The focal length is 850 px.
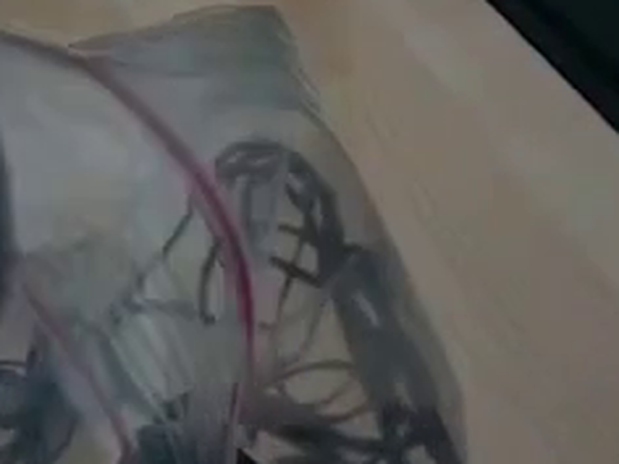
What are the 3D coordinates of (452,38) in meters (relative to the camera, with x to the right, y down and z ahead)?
(0.049, -0.069, 0.335)

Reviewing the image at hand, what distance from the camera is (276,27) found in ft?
1.158

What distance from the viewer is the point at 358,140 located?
1.039ft

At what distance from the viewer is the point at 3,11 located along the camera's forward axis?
412mm

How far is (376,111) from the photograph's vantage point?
0.322m

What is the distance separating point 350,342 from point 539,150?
0.295 feet

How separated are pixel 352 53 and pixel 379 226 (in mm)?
82

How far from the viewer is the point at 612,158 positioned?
0.291 m

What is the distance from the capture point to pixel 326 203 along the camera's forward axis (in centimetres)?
29.6

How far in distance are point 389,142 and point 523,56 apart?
54 mm

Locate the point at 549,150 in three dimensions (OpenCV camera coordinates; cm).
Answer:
(7.4, -2.5, 29.8)

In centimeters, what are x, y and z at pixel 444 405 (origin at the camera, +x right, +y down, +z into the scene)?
(3.7, 5.0, 25.3)

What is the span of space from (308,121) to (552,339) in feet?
0.382

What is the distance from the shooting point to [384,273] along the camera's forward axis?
0.923 feet

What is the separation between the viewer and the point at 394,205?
29.7 cm

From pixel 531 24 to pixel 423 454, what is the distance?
0.540 ft

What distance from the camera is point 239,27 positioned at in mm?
359
